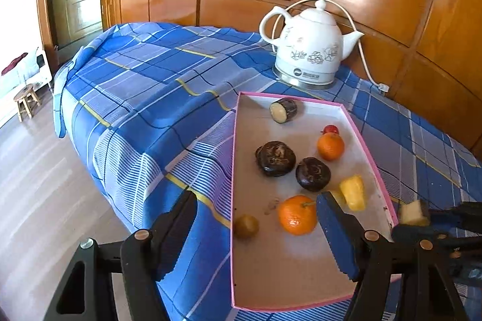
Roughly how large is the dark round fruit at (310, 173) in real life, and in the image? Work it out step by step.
Real size: about 4.1 cm
Edge pixels: (298, 164), (326, 185)
Apparent size = sqrt((326 - 298)^2 + (185 - 164)^2) = 35 px
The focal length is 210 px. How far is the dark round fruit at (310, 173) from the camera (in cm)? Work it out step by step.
Distance from the camera = focal length * real size / apparent size = 210 * 4.1 / 35 = 24.6 cm
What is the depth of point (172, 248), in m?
0.07
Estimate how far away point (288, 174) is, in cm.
25.2
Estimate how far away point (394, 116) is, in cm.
42.0
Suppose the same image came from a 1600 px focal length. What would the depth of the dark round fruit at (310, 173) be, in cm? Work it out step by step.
Distance from the camera = focal length * real size / apparent size = 1600 * 4.1 / 35 = 187.4 cm
